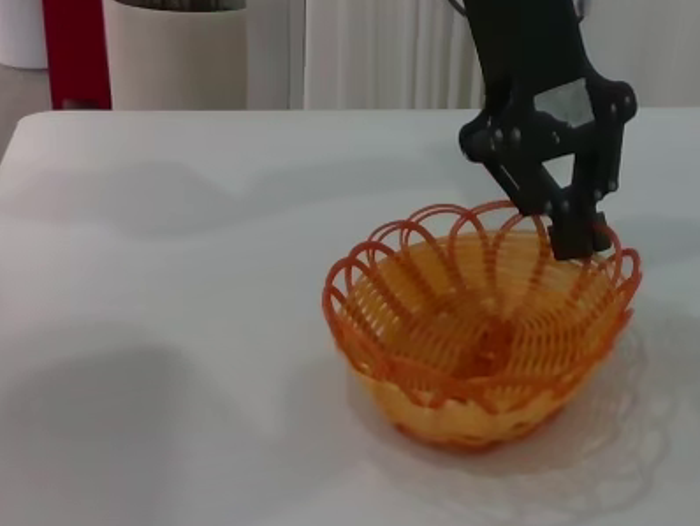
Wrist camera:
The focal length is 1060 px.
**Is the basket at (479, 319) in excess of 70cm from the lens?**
Nope.

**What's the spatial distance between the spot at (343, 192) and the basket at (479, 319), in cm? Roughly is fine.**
21cm.

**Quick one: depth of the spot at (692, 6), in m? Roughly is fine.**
1.14m.

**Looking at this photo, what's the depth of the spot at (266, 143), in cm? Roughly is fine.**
77cm.

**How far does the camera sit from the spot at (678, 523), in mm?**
377mm.

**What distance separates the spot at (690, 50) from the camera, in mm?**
1144mm.

